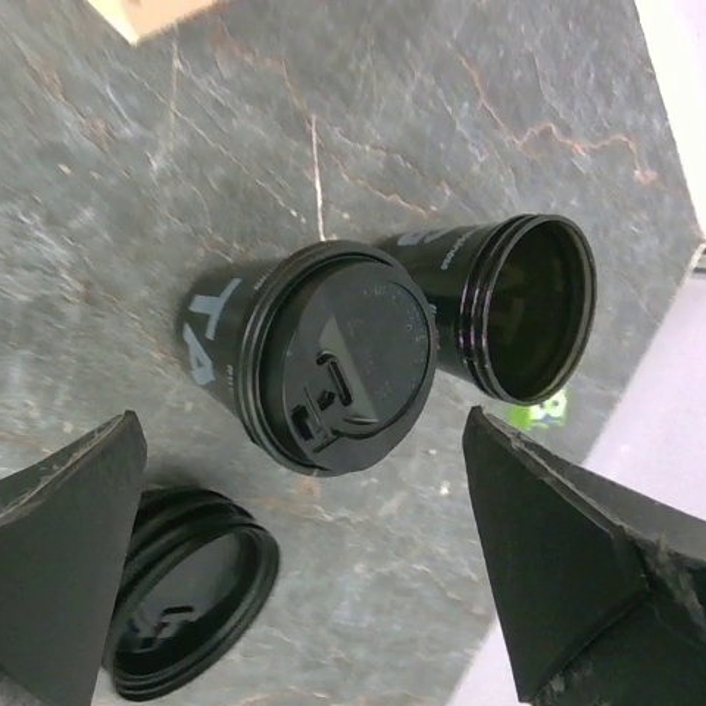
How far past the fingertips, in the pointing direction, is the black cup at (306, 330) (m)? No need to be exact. 0.06
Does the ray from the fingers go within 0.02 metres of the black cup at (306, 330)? Nope
